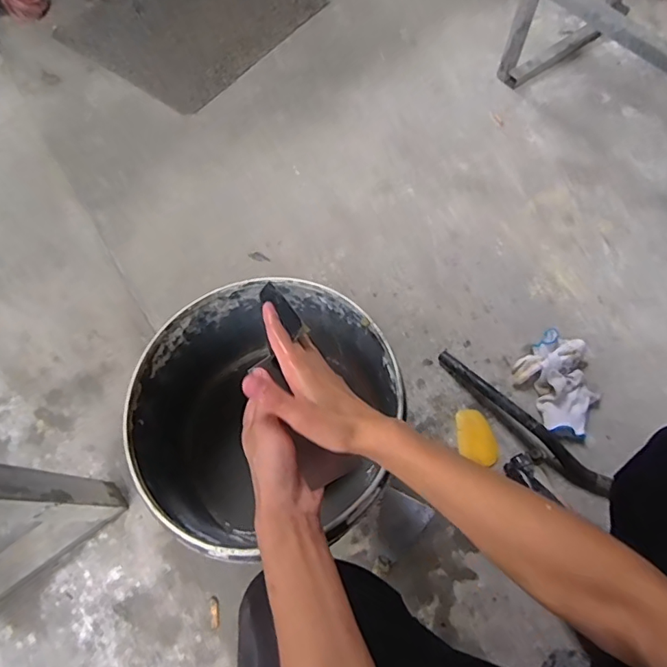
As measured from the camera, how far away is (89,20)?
1295mm

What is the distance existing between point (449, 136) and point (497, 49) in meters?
0.311

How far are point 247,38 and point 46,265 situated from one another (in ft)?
2.471

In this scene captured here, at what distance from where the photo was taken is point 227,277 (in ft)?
3.256

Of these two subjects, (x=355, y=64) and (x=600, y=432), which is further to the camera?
(x=355, y=64)

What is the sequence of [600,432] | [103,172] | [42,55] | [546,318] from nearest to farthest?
[600,432] → [546,318] → [103,172] → [42,55]

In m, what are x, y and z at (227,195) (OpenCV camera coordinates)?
(-0.232, -0.301, 1.075)

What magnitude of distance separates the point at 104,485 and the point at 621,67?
1465mm

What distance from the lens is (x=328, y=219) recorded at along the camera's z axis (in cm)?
105.4

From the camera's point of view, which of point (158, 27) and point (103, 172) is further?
point (158, 27)

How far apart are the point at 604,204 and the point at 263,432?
0.978 metres

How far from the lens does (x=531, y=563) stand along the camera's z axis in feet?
1.266

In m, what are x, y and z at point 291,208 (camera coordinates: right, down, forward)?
(-0.091, -0.270, 1.064)

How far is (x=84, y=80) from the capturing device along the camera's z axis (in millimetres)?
1203

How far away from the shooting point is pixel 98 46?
124.6cm

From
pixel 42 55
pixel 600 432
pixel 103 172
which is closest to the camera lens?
pixel 600 432

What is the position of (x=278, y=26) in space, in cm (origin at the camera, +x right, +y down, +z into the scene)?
(-14.1, -79.6, 127.4)

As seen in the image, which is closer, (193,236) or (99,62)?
(193,236)

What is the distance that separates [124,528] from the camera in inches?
32.19

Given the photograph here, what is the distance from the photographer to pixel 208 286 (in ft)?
3.223

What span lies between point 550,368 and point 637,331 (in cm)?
22.0

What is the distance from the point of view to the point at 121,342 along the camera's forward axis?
94.8cm

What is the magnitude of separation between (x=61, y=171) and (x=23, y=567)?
2.599 feet
